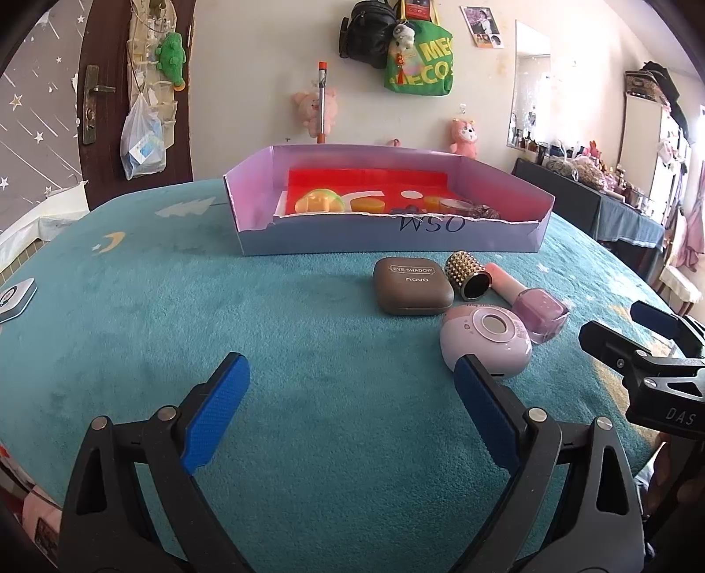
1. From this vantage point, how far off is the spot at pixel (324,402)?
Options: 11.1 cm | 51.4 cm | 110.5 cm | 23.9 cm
11.1 cm
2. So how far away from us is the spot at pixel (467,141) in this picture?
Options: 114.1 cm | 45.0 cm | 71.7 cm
114.1 cm
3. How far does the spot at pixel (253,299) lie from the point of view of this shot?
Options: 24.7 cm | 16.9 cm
16.9 cm
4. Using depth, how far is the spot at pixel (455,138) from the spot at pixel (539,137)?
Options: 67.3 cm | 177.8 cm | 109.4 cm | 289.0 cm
67.3 cm
